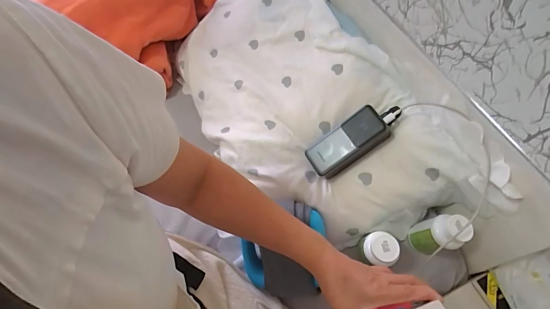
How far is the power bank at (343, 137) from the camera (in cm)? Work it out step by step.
Endpoints: (313, 168), (381, 118)
Actual span ≈ 13.9 cm
Apparent span = √((381 − 313)² + (168 − 118)²) = 84 px
Focal length ≈ 320 px
Depth = focal length × actual span / apparent span = 320 × 13.9 / 84 = 53.0 cm
